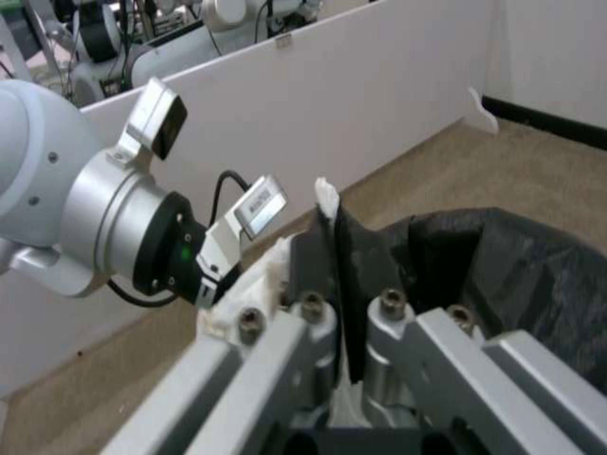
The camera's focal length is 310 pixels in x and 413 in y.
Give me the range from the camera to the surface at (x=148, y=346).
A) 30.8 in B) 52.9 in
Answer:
A) 30.8 in
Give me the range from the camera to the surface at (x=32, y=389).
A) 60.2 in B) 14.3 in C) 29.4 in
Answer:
C) 29.4 in
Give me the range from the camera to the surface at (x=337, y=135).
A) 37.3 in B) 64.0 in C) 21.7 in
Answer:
A) 37.3 in
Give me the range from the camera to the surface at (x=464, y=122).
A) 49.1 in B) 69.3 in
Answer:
A) 49.1 in
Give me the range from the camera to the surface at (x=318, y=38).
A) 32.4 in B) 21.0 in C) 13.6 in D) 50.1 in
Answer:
A) 32.4 in
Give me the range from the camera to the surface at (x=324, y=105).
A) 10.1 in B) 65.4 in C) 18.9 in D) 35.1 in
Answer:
D) 35.1 in
